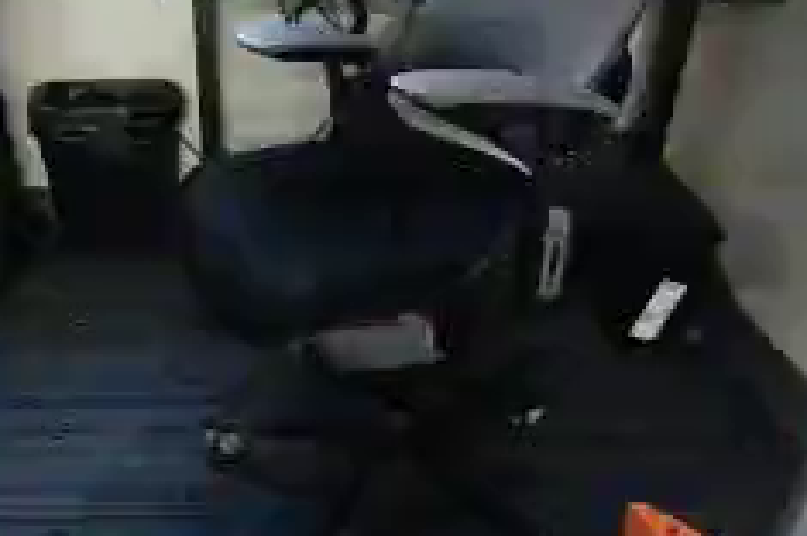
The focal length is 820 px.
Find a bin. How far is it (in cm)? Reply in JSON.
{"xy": [104, 146], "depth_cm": 200.9}
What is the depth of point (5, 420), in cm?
158.6
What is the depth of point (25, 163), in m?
2.298
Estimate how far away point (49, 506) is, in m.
1.398
